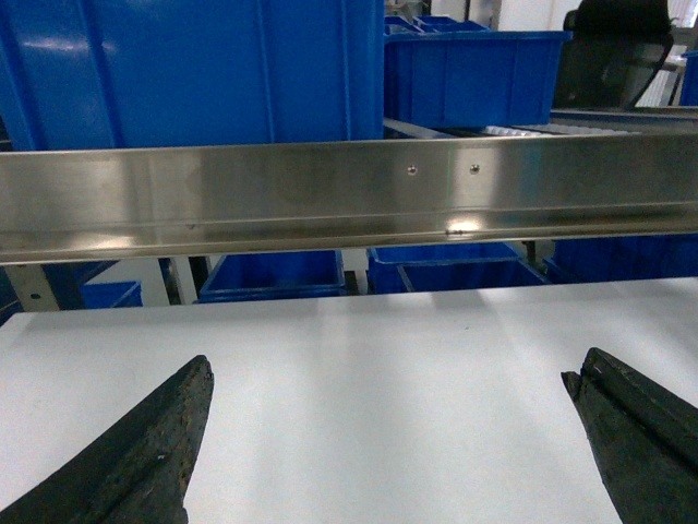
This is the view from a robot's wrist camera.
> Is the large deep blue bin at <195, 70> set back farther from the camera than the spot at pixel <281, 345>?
no
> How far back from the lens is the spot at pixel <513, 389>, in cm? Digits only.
38.5
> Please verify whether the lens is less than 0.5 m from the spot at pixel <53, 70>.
yes
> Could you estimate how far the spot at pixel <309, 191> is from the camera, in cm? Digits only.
39.5
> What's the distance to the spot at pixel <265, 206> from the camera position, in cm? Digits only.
39.7
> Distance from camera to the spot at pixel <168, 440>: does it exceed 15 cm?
no
